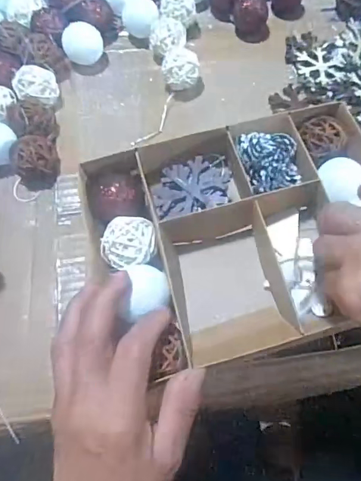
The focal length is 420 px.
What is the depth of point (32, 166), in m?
0.36
